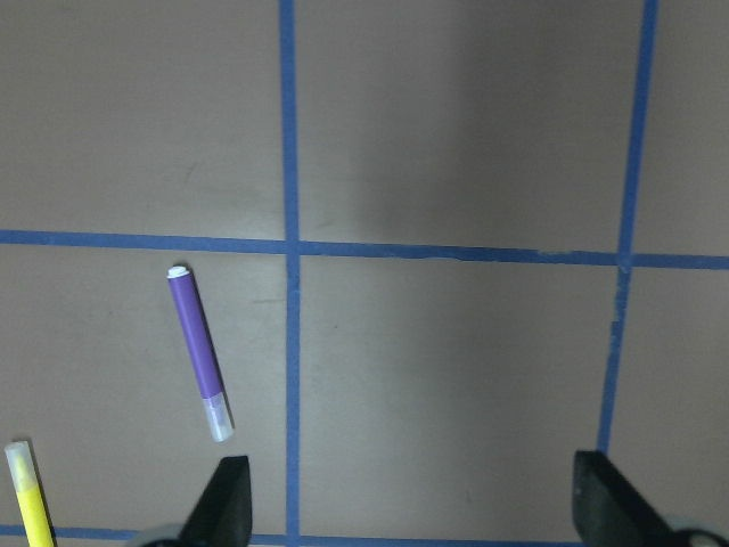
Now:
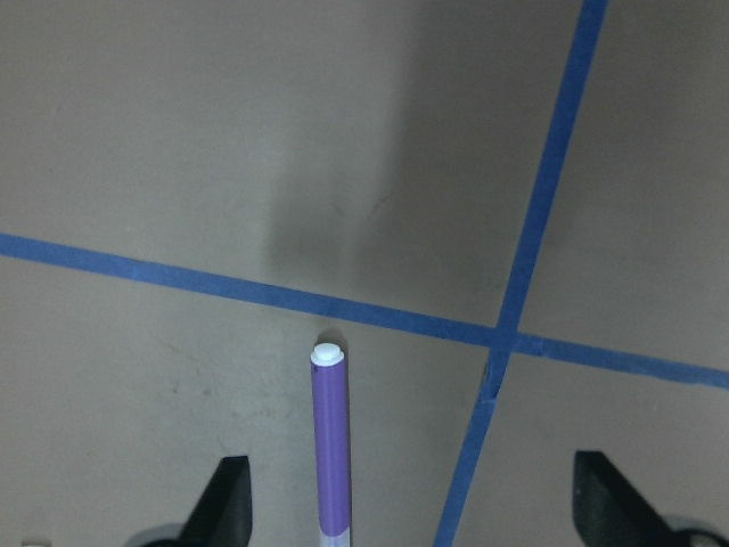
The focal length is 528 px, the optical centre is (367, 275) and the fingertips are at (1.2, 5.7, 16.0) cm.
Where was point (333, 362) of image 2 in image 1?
[179, 275]
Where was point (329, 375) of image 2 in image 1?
[179, 283]
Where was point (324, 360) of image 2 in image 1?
[173, 275]
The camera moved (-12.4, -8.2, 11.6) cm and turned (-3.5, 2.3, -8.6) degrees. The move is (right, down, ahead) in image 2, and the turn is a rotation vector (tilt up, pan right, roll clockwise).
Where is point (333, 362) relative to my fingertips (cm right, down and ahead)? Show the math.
Same point in image 1: (179, 275)
Lens distortion: small
With the camera's turn undone = (179, 275) rotated by (3.5, -2.3, 8.6) degrees = (159, 212)
Shift in x = 159 - 333 = -174 px
Pixels from centre = 159 - 367 = -208 px
Depth = (focal length · move right - pixels from centre · move ahead) / shift = (528 · (-12.4) - (-208) · 11.6) / (-174) = (-6547.2 - (-2412.8)) / (-174) = -4134.4 / (-174) = 23.8 cm
Right of the camera = (x - centre x) · depth / focal length = (333 - 367) · 23.8 / 528 = -1.5 cm
Down from the camera = (y - centre y) · depth / focal length = (362 - 275) · 23.8 / 528 = 3.9 cm
Offset = (right, down, depth) - fingertips = (-1.5, 3.9, 23.8) - (1.2, 5.7, 16.0) = (-2.7, -1.8, 7.8) cm
Between the fingers? no
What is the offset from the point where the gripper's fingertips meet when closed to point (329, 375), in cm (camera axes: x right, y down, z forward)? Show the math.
Same point in image 1: (179, 283)
Lens distortion: small
With the camera's turn undone = (179, 283) rotated by (3.5, -2.3, 8.6) degrees = (158, 220)
Shift in x = 158 - 329 = -171 px
Pixels from centre = 158 - 367 = -209 px
Depth = (focal length · move right - pixels from centre · move ahead) / shift = (528 · (-12.4) - (-209) · 11.6) / (-171) = (-6547.2 - (-2424.4)) / (-171) = -4122.8 / (-171) = 24.1 cm
Right of the camera = (x - centre x) · depth / focal length = (329 - 367) · 24.1 / 528 = -1.7 cm
Down from the camera = (y - centre y) · depth / focal length = (375 - 275) · 24.1 / 528 = 4.6 cm
Offset = (right, down, depth) - fingertips = (-1.7, 4.6, 24.1) - (1.2, 5.7, 16.0) = (-2.9, -1.1, 8.1) cm
Between the fingers? no
